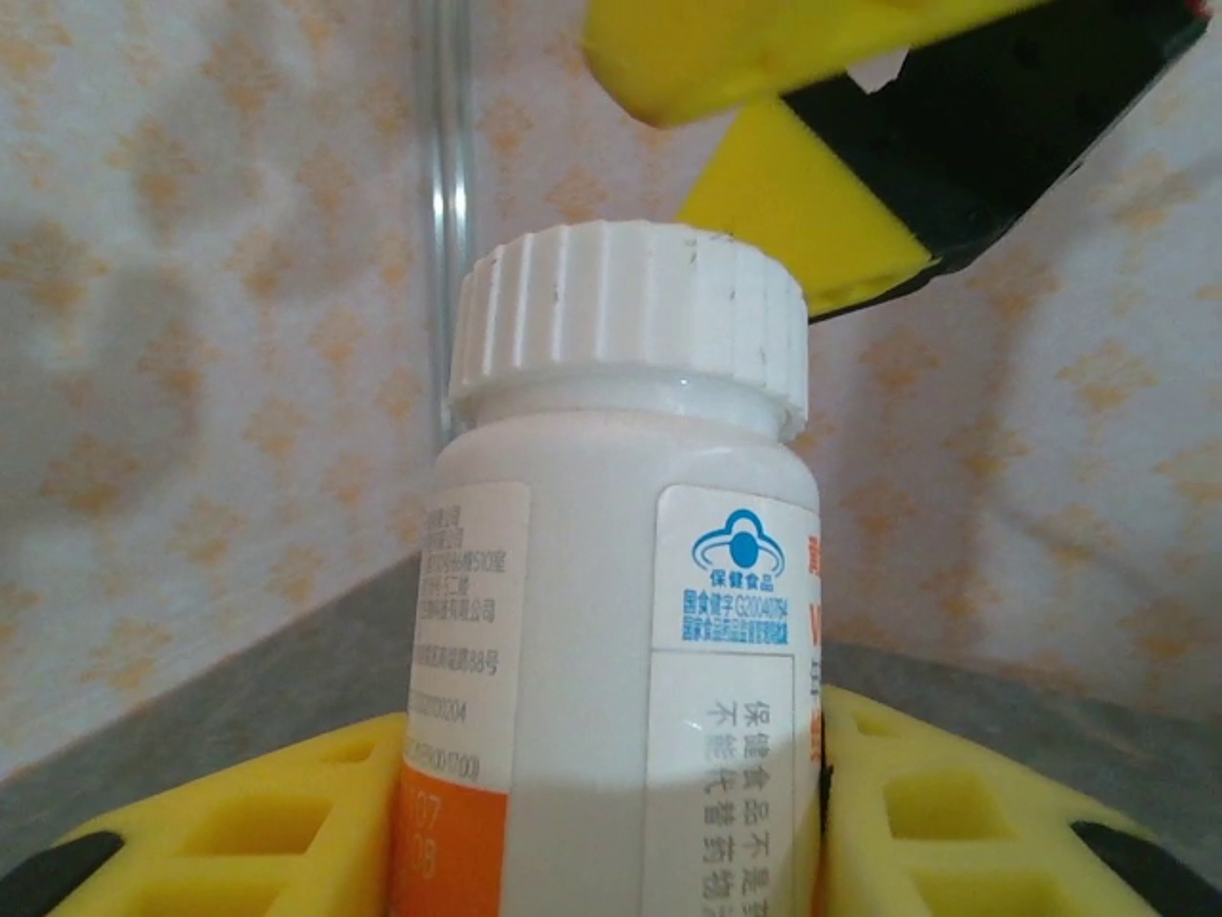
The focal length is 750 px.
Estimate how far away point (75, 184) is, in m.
0.429
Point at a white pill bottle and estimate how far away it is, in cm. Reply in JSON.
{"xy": [613, 746], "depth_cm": 6.2}
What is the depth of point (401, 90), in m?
0.652
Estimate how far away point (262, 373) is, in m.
0.564
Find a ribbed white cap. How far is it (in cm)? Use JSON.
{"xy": [596, 297], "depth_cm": 7.1}
